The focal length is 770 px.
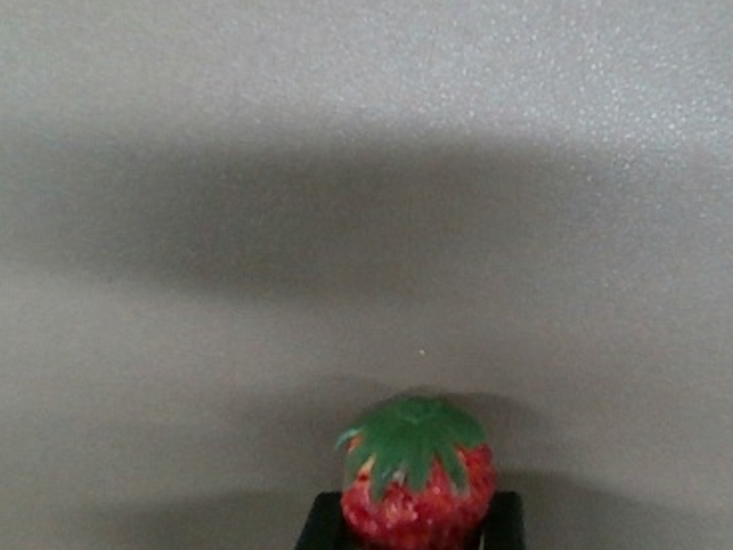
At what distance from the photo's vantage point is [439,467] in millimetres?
141

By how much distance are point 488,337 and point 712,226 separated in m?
0.047

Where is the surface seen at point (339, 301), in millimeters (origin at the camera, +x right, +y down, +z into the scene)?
(-5, 5, 150)

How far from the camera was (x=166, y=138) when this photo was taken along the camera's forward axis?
0.149 metres

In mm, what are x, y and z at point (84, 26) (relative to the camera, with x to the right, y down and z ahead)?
(-51, -45, 147)

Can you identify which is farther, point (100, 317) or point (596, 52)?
point (100, 317)

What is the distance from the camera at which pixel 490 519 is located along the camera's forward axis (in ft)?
0.479

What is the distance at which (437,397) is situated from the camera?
0.151 m

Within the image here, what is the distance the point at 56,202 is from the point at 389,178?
2.48 inches

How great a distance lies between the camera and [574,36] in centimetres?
13.5

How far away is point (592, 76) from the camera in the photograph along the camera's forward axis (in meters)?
0.136

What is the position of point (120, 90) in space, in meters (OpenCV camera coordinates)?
(-0.045, -0.034, 0.148)

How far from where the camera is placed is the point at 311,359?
0.152 m

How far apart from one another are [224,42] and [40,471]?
0.093 meters

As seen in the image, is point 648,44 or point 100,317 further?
point 100,317

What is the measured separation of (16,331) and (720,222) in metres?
0.136

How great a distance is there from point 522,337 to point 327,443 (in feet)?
0.145

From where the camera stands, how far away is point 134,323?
0.155 m

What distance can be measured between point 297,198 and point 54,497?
0.080 metres

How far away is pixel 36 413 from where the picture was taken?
163mm
